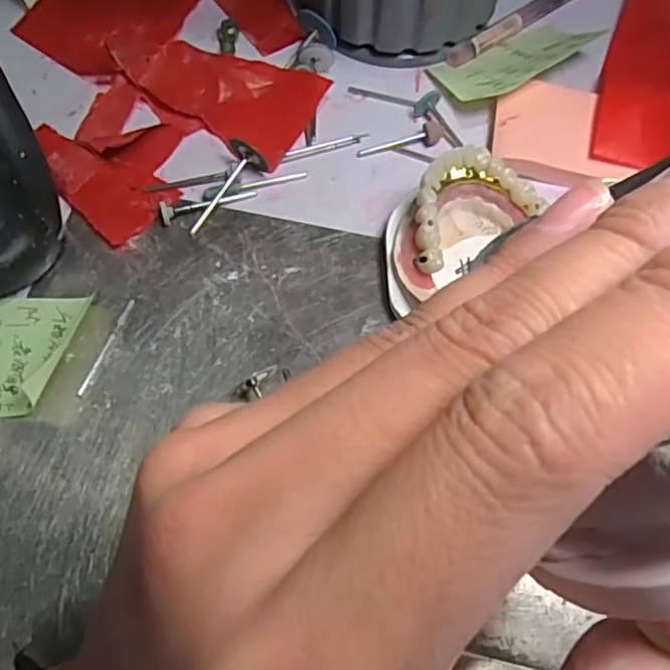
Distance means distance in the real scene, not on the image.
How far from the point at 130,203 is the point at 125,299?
48 mm

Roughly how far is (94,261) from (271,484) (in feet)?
0.688

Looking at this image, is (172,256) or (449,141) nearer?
(172,256)

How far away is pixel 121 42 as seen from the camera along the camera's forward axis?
1.020 ft

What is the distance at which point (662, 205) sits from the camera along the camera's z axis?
0.084 m

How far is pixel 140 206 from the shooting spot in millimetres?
271

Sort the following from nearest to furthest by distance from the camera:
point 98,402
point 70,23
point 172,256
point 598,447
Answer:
point 598,447, point 98,402, point 172,256, point 70,23

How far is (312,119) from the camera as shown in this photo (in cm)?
29.3

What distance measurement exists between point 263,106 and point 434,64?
0.299 feet

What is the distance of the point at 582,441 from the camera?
64mm

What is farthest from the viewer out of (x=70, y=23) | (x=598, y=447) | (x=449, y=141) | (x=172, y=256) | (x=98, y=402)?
(x=70, y=23)

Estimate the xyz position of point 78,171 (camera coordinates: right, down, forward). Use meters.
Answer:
(-0.116, -0.074, 0.277)

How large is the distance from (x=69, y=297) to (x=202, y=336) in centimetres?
5.8

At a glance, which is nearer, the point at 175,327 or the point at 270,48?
the point at 175,327

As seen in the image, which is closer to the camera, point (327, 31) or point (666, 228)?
point (666, 228)

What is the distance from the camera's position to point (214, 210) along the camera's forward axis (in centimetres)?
27.0

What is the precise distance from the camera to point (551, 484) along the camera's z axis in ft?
0.210

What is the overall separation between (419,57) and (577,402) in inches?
11.53

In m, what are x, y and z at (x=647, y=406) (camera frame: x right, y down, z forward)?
(0.033, 0.008, 0.065)

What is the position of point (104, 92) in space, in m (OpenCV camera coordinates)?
(-0.114, -0.120, 0.302)

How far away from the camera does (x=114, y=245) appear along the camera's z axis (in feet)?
0.849

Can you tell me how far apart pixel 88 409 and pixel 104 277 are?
5.8cm

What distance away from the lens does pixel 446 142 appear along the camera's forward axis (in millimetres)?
291
